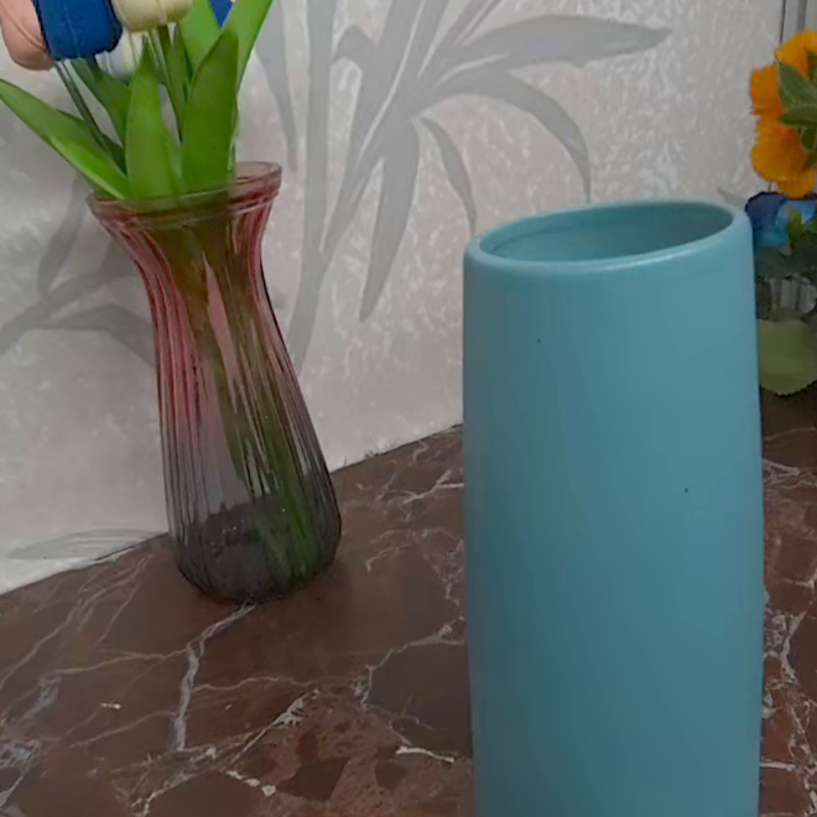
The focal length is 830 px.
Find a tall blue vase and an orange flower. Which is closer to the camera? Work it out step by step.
Tall blue vase: at (609, 296), depth: about 19.1 cm
Orange flower: at (791, 162), depth: about 38.3 cm
Comparison: 19.1 < 38.3
Answer: tall blue vase
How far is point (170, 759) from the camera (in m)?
0.39
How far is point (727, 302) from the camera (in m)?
0.20
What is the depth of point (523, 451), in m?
0.22
